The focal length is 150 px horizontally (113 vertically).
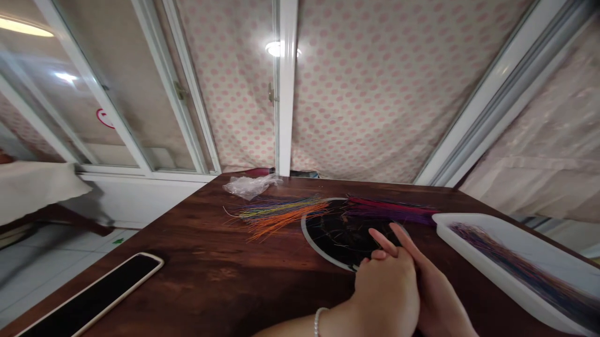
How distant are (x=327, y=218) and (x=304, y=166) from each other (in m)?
0.414

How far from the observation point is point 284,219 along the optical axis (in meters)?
0.455

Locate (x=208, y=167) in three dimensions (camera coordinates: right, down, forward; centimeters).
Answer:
(-51.0, -0.2, 84.4)

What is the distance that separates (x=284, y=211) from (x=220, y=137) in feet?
1.916

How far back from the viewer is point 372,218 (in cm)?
47.4

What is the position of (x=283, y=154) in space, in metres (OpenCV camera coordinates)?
(-0.068, -0.082, 0.695)

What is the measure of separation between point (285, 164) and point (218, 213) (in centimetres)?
38.7

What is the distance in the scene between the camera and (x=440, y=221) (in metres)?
0.410

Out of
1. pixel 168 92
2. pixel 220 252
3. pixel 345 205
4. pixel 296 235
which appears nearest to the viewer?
pixel 220 252

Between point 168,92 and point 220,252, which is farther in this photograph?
point 168,92

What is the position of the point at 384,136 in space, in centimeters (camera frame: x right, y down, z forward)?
(41.8, -20.3, 70.9)

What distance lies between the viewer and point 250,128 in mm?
690

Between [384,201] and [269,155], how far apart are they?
565 millimetres

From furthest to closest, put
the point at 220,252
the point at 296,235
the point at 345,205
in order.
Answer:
the point at 345,205, the point at 296,235, the point at 220,252

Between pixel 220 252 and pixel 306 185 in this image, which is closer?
pixel 220 252

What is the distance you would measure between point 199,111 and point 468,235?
112.4 cm

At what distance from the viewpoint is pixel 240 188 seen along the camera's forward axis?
1.860ft

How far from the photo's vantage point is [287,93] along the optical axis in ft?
1.804

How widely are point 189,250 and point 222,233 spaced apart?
0.250 feet

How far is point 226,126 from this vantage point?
2.240 feet

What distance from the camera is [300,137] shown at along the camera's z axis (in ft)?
2.456

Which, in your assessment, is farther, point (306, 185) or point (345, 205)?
point (306, 185)

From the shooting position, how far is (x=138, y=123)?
2.464 feet
